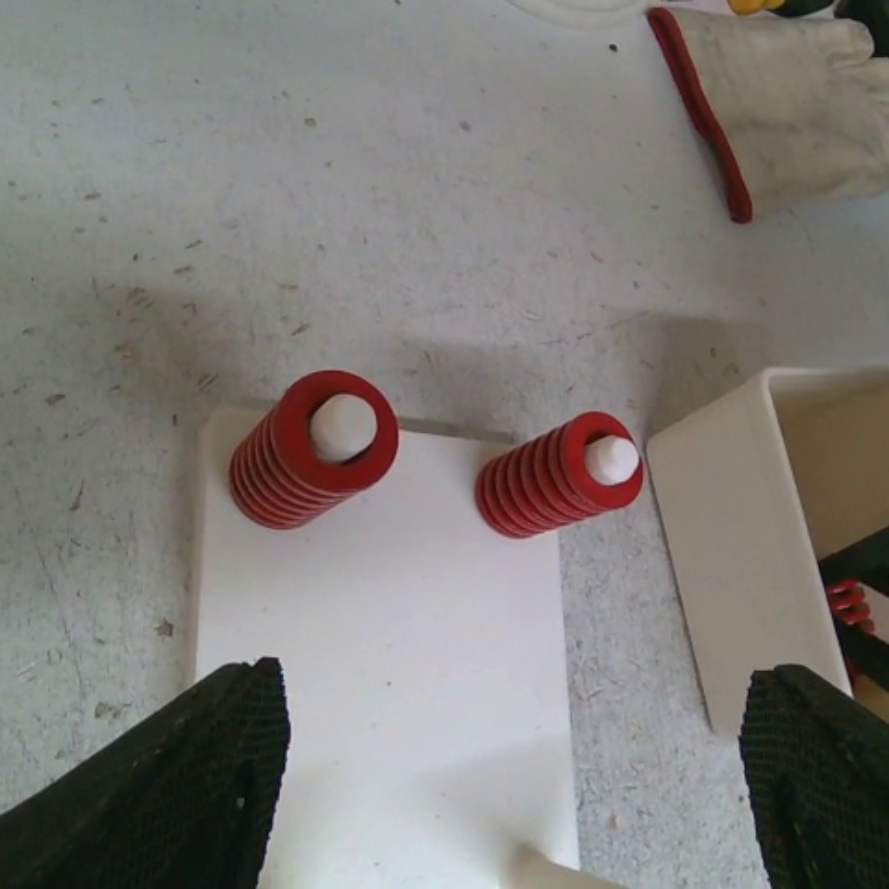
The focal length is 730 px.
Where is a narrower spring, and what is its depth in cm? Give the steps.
Position in the image: (558, 475)
Edge pixels: (537, 438), (578, 521)
Size in pixels = sqrt((578 - 537)^2 + (521 - 438)^2) = 93 px
True size: about 2.8 cm
Depth = focal length * true size / size in pixels = 730 * 2.8 / 93 = 22.0 cm
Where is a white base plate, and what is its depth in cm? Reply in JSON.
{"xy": [406, 686], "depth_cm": 21.6}
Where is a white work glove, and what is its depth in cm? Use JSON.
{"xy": [804, 93], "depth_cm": 44.3}
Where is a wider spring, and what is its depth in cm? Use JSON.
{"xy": [312, 450], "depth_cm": 16.4}
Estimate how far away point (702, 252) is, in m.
0.376
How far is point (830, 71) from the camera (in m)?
0.468
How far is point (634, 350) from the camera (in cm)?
32.7
